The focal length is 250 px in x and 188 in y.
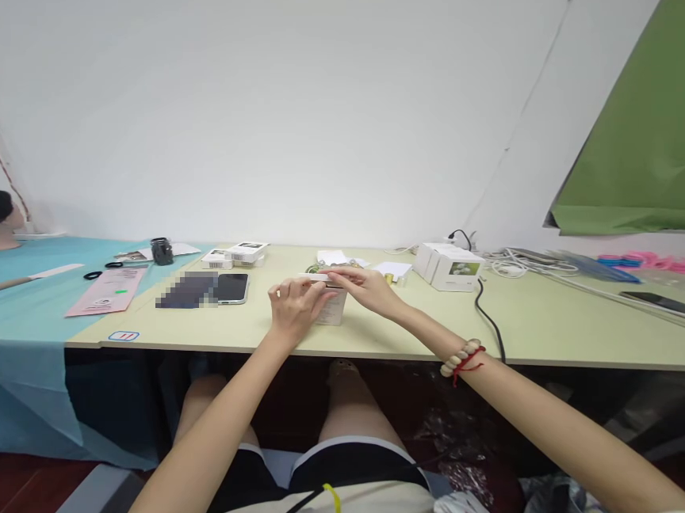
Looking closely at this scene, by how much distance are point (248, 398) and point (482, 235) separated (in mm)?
959

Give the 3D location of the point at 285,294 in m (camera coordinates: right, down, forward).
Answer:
(-0.081, 0.072, 0.346)

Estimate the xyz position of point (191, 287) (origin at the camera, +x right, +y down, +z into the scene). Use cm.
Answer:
(-31.1, 8.7, 46.9)

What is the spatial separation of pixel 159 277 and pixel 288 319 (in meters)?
0.372

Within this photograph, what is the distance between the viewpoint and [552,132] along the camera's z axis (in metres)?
0.823

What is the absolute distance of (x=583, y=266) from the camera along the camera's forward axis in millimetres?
899

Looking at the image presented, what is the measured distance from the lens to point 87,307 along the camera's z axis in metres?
0.366

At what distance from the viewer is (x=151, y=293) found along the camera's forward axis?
428 millimetres

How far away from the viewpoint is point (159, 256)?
56.8 centimetres

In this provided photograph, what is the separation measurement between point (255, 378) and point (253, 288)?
0.266 meters

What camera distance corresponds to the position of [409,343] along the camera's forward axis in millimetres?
420

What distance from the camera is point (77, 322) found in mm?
334

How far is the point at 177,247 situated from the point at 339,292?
1.978ft

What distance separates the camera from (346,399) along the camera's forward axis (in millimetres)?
586

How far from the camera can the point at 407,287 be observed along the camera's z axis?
0.624 meters

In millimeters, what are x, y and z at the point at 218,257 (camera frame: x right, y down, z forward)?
(-320, 6, 595)
